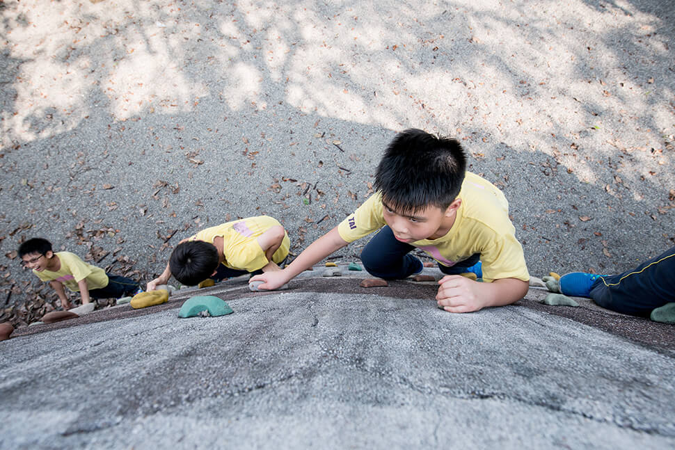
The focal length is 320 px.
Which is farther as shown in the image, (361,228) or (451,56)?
(451,56)

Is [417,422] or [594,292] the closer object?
[417,422]

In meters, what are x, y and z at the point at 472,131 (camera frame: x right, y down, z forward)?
(2.30, -1.60, 5.40)

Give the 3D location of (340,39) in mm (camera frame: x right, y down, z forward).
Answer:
(67, -3945, 6742)

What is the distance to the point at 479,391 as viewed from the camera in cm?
92

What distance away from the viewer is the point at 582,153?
5.01 m

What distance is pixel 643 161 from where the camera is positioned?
485cm

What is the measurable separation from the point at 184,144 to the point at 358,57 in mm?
3839

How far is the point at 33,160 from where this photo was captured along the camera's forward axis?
5383 mm

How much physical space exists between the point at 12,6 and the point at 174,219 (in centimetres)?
761

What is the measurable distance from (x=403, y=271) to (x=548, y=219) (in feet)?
8.46

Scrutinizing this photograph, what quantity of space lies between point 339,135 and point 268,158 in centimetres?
129

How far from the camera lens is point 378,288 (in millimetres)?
2668

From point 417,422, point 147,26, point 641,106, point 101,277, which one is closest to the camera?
point 417,422

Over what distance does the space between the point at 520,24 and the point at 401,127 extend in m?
3.93

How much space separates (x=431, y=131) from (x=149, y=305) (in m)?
4.82

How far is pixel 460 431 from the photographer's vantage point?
75 centimetres

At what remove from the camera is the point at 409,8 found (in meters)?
7.14

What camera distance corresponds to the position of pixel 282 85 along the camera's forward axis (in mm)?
6176

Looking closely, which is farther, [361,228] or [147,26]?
[147,26]

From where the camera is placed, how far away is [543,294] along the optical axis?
9.39 feet

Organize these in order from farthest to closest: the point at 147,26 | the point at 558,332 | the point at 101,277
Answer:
the point at 147,26 > the point at 101,277 > the point at 558,332

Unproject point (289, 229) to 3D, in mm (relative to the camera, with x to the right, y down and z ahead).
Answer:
(-701, 71, 4582)
